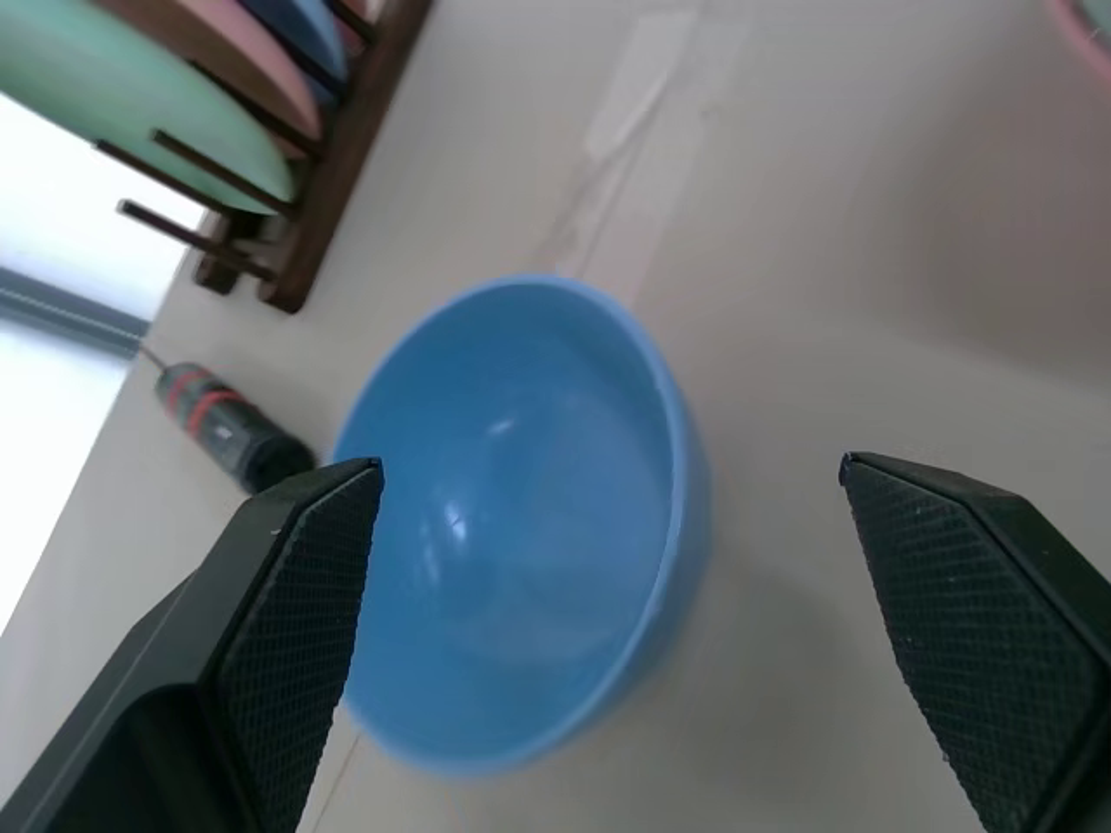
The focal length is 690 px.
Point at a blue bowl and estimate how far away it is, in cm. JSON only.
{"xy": [542, 533], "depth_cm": 22.1}
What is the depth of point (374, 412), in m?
0.23
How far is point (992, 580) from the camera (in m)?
0.07
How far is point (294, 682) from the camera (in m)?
0.07
